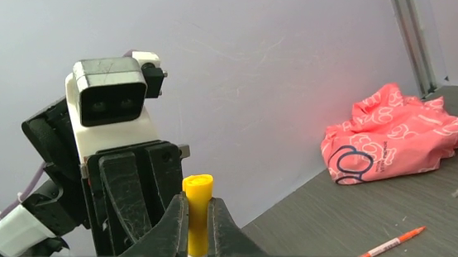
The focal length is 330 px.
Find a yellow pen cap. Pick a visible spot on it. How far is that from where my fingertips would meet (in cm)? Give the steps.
Where the fingertips would meet: at (199, 203), depth ≈ 14.9 cm
Yellow pen cap: at (197, 186), depth ≈ 13.6 cm
Ahead = object depth - fingertip depth = 13.6 - 14.9 = -1.3 cm
Right of the fingertips ≈ 0.0 cm
Down from the fingertips ≈ -0.9 cm
Straight-line distance = sqrt(ahead^2 + right^2 + down^2) = sqrt((-1.3)^2 + 0.0^2 + (-0.9)^2) = 1.6 cm
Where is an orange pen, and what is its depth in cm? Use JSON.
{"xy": [407, 235], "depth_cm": 49.6}
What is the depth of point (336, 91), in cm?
77.4
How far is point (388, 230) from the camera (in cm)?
52.9
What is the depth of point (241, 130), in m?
0.74
